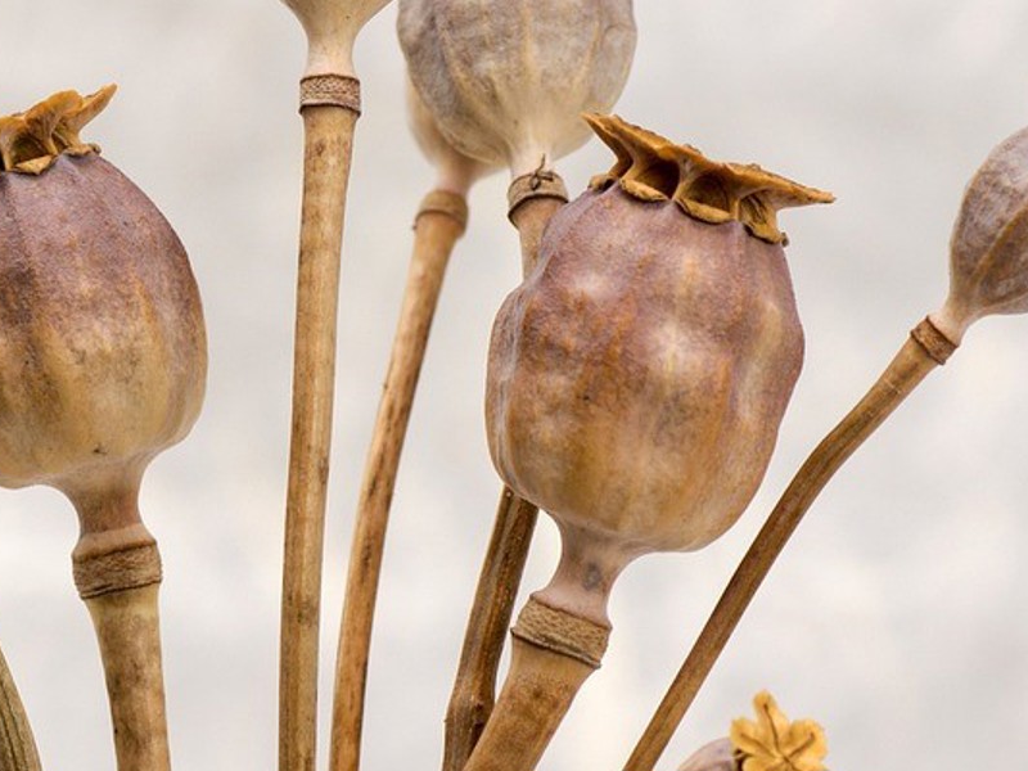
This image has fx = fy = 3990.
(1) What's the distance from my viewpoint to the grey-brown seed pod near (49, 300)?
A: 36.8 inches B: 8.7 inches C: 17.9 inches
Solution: C
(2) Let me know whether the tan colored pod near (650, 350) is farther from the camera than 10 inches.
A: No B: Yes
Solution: B
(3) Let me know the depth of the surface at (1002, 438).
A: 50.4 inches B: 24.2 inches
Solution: B
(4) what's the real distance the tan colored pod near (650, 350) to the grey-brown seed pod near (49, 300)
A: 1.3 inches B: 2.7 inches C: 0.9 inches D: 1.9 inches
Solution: B
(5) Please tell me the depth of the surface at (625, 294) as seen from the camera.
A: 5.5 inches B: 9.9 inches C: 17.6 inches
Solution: C
